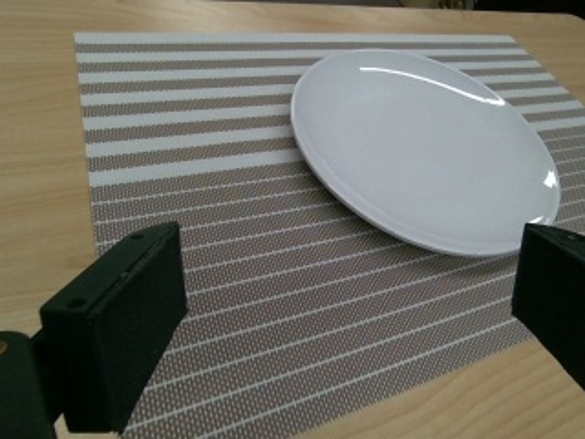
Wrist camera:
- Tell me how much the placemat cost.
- Can't tell its price from the photo.
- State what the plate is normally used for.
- It is normally used for serving or holding food.
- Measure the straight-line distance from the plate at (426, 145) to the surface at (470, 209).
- ~2.5 in
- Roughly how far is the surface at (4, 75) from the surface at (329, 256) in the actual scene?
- ~9.2 in
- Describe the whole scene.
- An empty, glossy white plate rests on a woven placemat with light and brownish-grey stripes. The placemat lies on a light wood-grain surface. Two dark gripper fingers reach in from the left and right edges of the view.
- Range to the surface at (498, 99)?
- ~12.9 in
